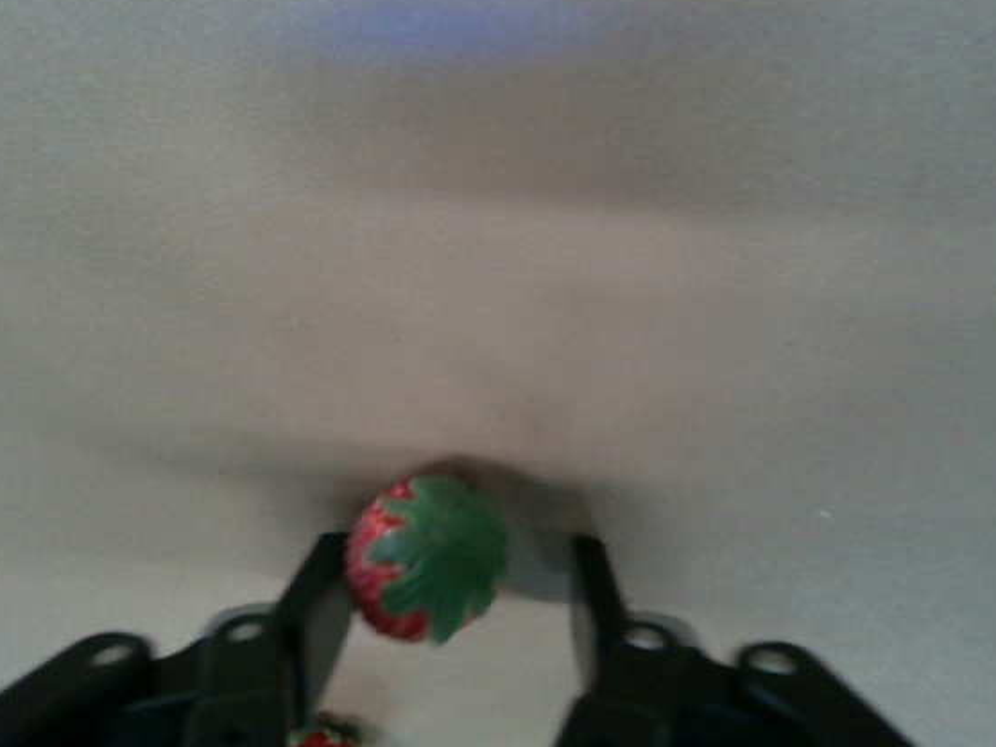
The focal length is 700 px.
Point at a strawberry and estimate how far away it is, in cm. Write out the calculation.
Pixel: (427, 541)
Edges: (359, 606), (493, 508)
Span in pixels = √((493 - 359)² + (606 - 508)²) = 166 px
Real span ≈ 3.1 cm
Distance from the camera = focal length × real span / span in pixels = 700 × 3.1 / 166 = 13.1 cm
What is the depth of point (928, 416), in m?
0.130
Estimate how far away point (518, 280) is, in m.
0.123
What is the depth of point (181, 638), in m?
0.175
